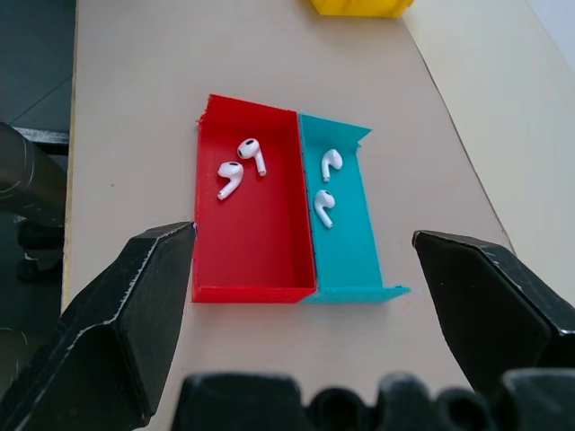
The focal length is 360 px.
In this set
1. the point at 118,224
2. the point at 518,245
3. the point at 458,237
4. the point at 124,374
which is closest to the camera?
the point at 124,374

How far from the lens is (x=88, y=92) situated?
0.270 metres

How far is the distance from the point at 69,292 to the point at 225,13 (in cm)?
31.7

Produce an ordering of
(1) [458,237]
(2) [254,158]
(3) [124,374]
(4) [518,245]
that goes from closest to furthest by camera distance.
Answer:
(3) [124,374] → (1) [458,237] → (2) [254,158] → (4) [518,245]

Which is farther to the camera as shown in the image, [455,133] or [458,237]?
[455,133]

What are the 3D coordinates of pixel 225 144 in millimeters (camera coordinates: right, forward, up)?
(-47, 291, 58)

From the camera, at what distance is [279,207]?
284mm

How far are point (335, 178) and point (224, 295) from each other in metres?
0.157

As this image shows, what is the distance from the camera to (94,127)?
259mm

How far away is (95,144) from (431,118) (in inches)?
14.56

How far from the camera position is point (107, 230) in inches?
9.01

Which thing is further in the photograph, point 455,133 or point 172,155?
point 455,133

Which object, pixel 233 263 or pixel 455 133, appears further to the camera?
pixel 455 133

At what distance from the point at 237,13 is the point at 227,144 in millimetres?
185

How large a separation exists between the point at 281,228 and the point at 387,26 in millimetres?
378

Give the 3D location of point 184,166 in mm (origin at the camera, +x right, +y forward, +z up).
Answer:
(-76, 272, 37)

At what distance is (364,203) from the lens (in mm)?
321

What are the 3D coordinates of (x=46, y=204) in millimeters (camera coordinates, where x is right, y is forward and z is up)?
(-336, 497, 14)

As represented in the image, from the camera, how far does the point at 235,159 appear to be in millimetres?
288

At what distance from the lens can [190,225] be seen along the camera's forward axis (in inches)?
3.95

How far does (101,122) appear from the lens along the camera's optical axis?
263 millimetres

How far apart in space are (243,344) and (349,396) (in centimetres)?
18.3

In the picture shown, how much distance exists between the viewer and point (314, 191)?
0.306 meters
